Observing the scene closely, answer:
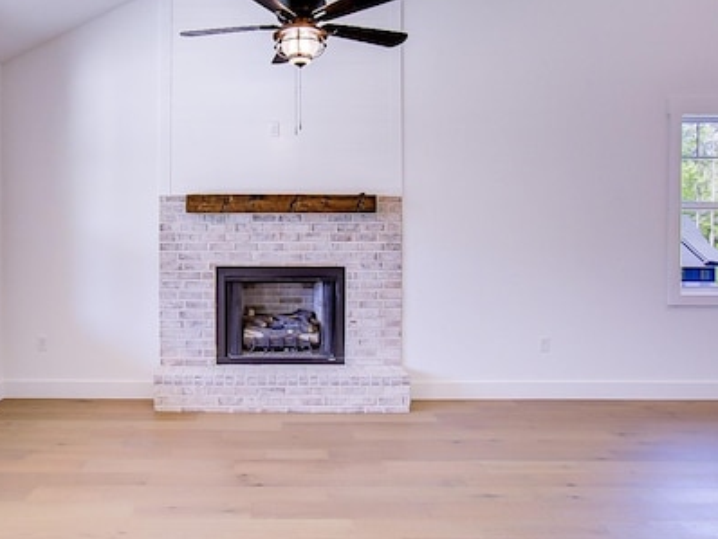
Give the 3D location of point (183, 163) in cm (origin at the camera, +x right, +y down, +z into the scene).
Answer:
(-132, -80, 376)

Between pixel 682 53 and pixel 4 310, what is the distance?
5444 mm

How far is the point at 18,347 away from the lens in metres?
3.72

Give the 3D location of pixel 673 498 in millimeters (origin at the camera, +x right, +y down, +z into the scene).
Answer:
(1484, 1090, 2949)

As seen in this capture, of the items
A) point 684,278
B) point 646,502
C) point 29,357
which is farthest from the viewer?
point 684,278

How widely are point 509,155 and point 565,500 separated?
2372 millimetres

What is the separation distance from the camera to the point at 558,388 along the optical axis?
4.37 m

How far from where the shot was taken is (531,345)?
14.2 feet

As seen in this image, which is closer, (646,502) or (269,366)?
(646,502)

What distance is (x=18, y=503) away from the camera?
2.40m

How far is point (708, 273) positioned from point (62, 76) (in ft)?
17.0

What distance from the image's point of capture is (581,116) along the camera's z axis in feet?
13.9

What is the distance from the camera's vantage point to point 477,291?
13.8 feet

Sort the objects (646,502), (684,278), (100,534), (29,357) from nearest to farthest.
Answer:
(100,534)
(646,502)
(29,357)
(684,278)

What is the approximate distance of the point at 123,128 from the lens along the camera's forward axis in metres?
3.69

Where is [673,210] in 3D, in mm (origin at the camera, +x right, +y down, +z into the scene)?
(2298, -471, 4373)

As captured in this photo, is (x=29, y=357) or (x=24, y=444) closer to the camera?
(x=24, y=444)

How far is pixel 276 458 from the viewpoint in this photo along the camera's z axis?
3.07 metres

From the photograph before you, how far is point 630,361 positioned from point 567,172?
1.51m

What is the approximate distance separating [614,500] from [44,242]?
3.86 meters

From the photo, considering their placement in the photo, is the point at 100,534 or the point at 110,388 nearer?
the point at 100,534

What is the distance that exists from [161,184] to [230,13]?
1371 millimetres

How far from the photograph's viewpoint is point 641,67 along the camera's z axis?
4266 mm
